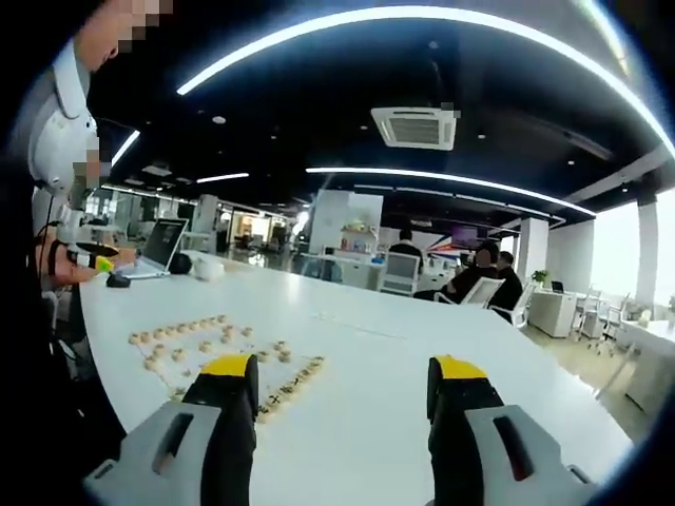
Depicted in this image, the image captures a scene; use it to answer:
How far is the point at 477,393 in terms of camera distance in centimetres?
6.2

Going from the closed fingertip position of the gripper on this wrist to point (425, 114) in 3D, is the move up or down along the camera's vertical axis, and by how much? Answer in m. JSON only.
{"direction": "up", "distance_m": 1.510}

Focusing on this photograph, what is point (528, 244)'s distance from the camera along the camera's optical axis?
4.019 m

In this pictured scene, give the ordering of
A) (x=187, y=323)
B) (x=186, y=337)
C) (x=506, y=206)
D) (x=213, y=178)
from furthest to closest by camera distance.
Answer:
(x=213, y=178), (x=506, y=206), (x=187, y=323), (x=186, y=337)

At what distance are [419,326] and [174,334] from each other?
26.61 inches

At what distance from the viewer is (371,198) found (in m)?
4.446

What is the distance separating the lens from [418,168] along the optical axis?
3641mm

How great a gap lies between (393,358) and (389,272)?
97.95 inches

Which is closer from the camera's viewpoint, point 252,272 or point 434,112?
point 252,272

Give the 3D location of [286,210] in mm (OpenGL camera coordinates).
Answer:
(-1398, 1101, -5357)

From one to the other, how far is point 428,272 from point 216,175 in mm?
5547

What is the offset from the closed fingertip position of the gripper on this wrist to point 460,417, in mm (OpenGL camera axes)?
(28, 0, 76)

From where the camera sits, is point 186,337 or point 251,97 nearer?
point 186,337

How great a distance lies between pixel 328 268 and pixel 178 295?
12.822 feet

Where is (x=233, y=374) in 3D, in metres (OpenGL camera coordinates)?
(-0.047, -0.052, -0.077)

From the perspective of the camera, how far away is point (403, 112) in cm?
193.2

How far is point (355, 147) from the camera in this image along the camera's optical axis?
3.288 m

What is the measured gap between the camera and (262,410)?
20.9cm

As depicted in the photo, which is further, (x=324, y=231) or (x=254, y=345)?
(x=324, y=231)

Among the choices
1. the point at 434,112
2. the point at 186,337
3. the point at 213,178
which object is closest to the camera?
the point at 186,337

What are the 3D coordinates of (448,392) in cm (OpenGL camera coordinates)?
(4.2, -5.4, -6.8)

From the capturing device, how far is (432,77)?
148.9cm

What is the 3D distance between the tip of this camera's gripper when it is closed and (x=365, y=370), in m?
0.294

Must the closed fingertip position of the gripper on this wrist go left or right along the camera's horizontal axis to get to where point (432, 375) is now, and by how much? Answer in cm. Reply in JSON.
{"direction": "right", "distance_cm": 3.1}

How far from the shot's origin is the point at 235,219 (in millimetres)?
5287

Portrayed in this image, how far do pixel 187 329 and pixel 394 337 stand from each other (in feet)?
1.665

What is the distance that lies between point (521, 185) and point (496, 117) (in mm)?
1986
